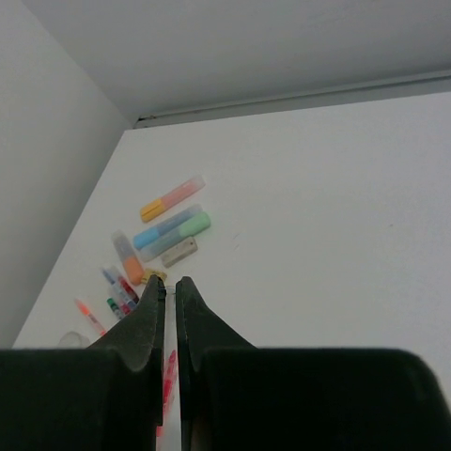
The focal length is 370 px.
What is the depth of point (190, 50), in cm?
62.7
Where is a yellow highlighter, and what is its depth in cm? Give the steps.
Pixel: (154, 209)
Edges: (141, 216), (203, 180)
Apparent size = √((203 - 141)² + (216 - 180)²) = 72 px
True size ≈ 11.2 cm
Depth = focal length × true size / apparent size = 370 × 11.2 / 72 = 57.6 cm
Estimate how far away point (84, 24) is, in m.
0.668
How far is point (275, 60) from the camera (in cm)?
57.8
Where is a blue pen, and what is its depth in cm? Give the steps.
Pixel: (151, 234)
Edges: (133, 244), (200, 206)
Apparent size = √((200 - 133)² + (244 - 206)²) = 77 px
True size ≈ 11.7 cm
Depth = focal length × true size / apparent size = 370 × 11.7 / 77 = 56.2 cm
